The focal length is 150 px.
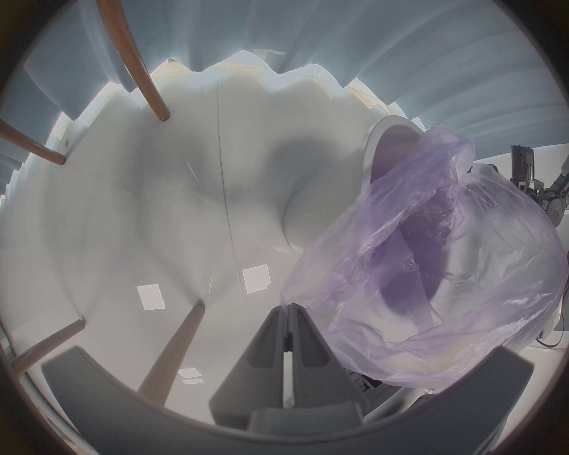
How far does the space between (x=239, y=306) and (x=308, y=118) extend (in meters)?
0.46

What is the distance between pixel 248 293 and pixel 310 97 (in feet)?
1.71

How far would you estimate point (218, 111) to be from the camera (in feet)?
0.88

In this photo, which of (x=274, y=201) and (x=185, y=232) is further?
(x=274, y=201)

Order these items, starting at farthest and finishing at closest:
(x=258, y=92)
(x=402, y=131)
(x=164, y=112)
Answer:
(x=258, y=92) → (x=164, y=112) → (x=402, y=131)

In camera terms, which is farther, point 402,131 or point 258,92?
point 258,92

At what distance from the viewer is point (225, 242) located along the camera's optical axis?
27.2 cm

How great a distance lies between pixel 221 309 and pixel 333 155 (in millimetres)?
437

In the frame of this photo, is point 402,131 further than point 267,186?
No

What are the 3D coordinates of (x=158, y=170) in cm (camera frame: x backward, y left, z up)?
(-23.1, 24.3, 11.1)

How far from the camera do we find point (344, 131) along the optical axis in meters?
0.38

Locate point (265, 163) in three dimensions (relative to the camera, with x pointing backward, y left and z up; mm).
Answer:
(-305, 42, 135)

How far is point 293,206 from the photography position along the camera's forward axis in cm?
28.2

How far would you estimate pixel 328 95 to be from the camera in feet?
1.21

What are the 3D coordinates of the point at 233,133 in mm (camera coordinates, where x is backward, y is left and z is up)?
(-281, 108, 200)

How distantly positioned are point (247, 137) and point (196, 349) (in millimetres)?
450

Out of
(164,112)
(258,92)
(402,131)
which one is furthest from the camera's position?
(258,92)

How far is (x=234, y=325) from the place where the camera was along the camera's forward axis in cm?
25.9

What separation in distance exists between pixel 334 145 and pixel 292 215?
0.25 m

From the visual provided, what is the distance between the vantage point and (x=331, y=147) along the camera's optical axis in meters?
0.36

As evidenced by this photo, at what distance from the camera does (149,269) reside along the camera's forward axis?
0.22 m

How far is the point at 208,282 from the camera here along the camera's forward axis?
0.25m

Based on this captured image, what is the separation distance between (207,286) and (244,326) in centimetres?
10.8
